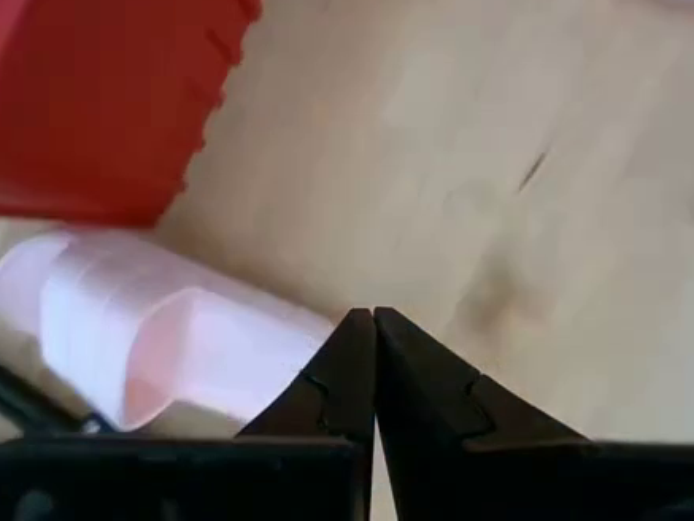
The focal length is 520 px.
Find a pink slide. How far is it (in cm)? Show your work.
Location: (164, 337)
Edge pixels: (110, 420), (182, 257)
Size in pixels = sqrt((182 - 110)^2 + (420 - 257)^2) = 178 px
Actual size ≈ 9.9 cm
Distance from the camera = focal length * actual size / size in pixels = 520 * 9.9 / 178 = 28.9 cm
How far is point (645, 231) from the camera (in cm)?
28.8
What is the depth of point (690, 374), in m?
0.280
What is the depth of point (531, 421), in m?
0.061
